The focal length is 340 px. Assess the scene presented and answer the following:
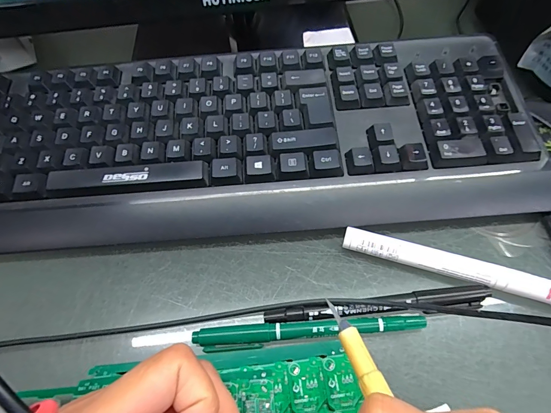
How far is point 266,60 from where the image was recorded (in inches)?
10.96

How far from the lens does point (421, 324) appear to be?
205mm

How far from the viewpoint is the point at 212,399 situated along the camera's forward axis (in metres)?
0.132

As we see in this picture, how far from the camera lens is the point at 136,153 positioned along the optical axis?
0.249m

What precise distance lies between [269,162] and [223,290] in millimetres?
94

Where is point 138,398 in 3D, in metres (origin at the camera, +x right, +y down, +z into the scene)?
(-0.050, 0.070, 0.123)

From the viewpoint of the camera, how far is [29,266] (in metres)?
0.241

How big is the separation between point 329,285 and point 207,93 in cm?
17.3

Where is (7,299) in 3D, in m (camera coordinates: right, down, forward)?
(-0.188, 0.065, 0.235)

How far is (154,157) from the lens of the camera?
0.805ft

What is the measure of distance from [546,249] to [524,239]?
1.3 cm

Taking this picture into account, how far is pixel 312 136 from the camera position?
0.811 feet

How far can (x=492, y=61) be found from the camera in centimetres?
27.0

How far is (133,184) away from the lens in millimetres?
239

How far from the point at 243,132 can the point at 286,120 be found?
0.033 meters

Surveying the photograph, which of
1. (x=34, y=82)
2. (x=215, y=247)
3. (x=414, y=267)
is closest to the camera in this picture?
(x=414, y=267)

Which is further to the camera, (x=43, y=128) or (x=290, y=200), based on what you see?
(x=43, y=128)

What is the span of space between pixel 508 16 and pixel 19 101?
17.27 inches

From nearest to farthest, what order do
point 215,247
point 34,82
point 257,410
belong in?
1. point 257,410
2. point 215,247
3. point 34,82

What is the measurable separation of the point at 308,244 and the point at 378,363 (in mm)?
86

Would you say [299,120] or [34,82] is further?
[34,82]

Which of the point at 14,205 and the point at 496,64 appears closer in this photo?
the point at 14,205

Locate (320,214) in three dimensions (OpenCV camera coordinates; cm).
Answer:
(3.2, 0.6, 23.9)
